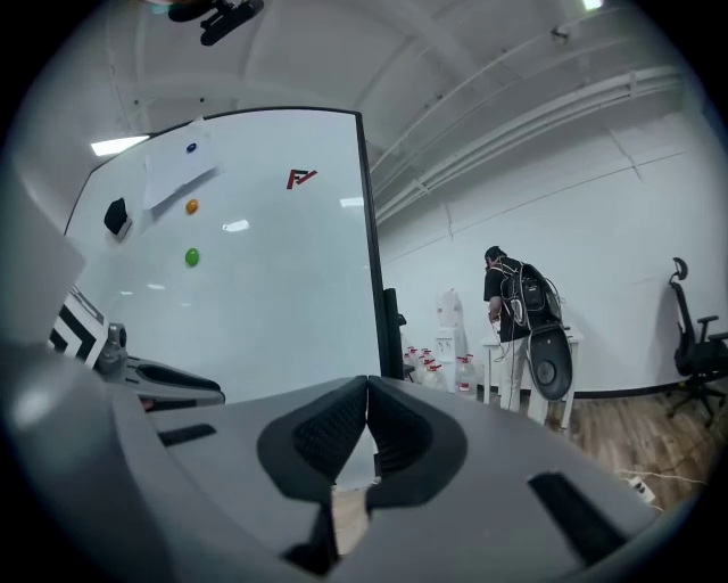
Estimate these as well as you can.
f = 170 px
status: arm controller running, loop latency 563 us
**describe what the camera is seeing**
A gripper points toward a whiteboard with magnets and paper on it, while a person wearing a backpack stands at a white table by the far wall.

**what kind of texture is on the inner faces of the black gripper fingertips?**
They have a fine bumpy, grid-like texture.

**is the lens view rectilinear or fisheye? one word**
Fisheye

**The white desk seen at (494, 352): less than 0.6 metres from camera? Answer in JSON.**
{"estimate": false}

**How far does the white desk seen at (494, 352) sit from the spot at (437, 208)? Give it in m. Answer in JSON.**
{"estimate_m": 2.36}

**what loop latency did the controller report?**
563 us

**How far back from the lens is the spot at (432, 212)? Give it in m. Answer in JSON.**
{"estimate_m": 2.74}

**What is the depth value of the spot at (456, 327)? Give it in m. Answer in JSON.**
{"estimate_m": 2.17}

